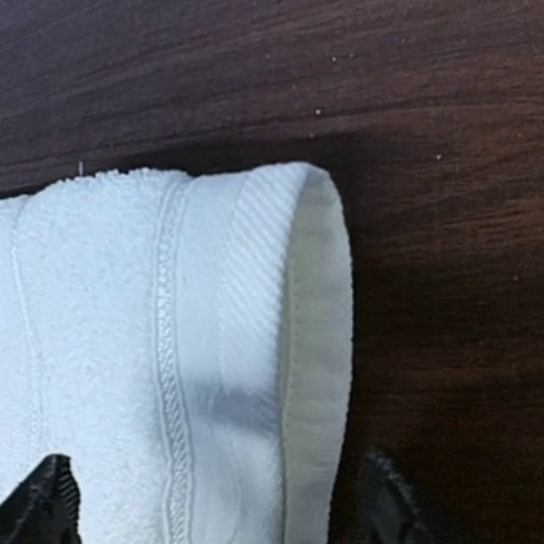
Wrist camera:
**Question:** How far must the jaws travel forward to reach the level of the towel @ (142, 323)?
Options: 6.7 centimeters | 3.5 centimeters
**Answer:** 3.5 centimeters

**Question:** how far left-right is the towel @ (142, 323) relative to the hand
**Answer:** Left by 1.7 centimeters

